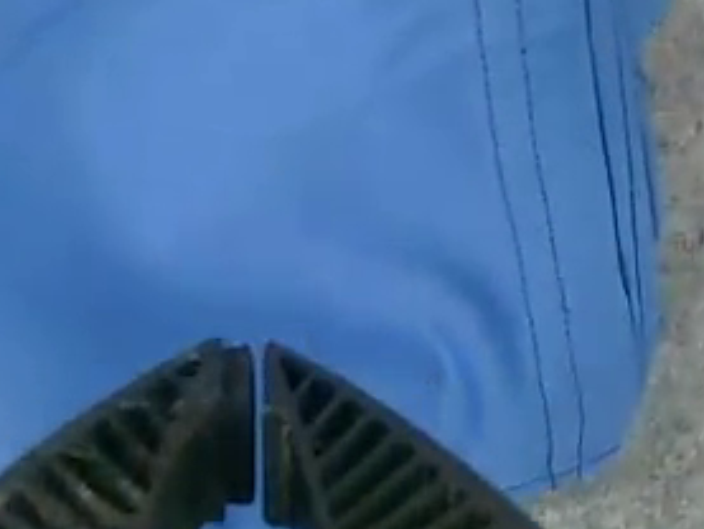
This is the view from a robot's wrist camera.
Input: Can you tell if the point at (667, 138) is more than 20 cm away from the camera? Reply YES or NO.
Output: YES.
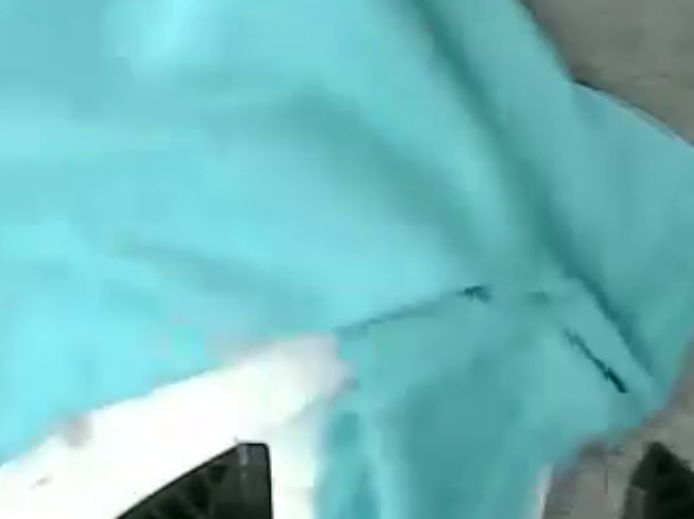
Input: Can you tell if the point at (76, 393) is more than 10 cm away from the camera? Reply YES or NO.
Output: YES.
